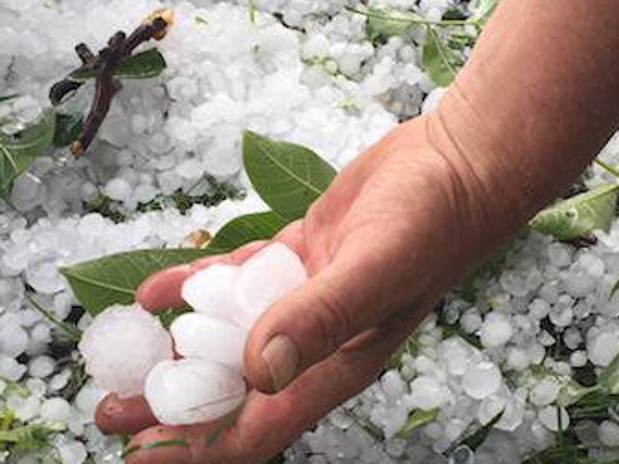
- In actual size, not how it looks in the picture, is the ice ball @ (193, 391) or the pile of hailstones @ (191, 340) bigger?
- The pile of hailstones
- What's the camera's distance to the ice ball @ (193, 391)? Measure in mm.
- 544 mm
